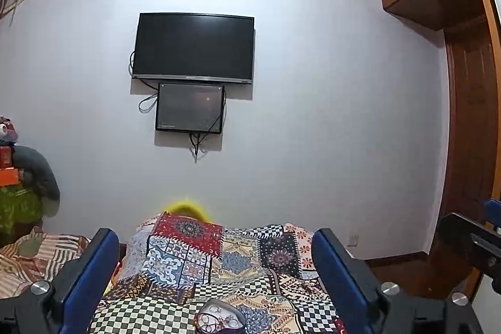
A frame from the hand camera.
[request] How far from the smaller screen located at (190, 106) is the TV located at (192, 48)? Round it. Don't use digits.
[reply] Thirty-seven centimetres.
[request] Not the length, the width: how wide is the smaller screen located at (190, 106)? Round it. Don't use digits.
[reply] Forty-one centimetres.
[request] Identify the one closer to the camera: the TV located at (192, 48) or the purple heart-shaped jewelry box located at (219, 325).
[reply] The purple heart-shaped jewelry box.
